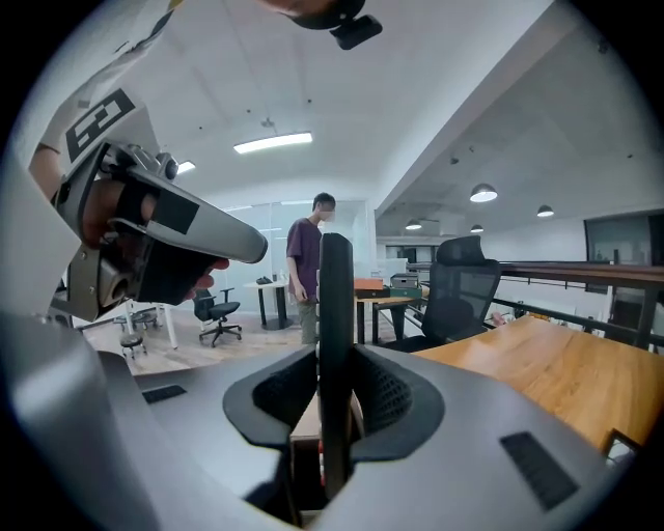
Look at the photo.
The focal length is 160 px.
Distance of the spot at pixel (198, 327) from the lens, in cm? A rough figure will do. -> 253 centimetres
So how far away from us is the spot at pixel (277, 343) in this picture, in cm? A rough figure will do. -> 223 centimetres
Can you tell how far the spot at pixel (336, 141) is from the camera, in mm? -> 2725 millimetres
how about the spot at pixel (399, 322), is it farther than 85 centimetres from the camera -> yes
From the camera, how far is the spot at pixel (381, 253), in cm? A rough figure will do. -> 515 centimetres
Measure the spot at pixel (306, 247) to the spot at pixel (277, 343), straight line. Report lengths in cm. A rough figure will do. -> 173 centimetres
